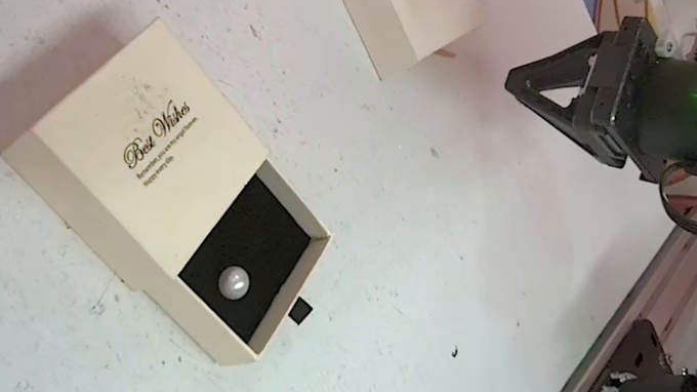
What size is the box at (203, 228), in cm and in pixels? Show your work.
Physical span ~ 13.2 cm
Endpoints: (79, 85), (283, 320)
Span in pixels = sqrt((283 - 79)**2 + (320 - 85)**2) = 311 px
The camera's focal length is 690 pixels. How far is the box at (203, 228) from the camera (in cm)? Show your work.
Distance from the camera = focal length * physical span / span in pixels = 690 * 13.2 / 311 = 29.3 cm
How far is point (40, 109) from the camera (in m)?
0.298
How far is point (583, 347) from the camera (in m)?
0.522
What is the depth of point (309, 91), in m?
0.407
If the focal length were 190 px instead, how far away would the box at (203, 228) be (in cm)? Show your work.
Distance from the camera = focal length * physical span / span in pixels = 190 * 13.2 / 311 = 8.1 cm
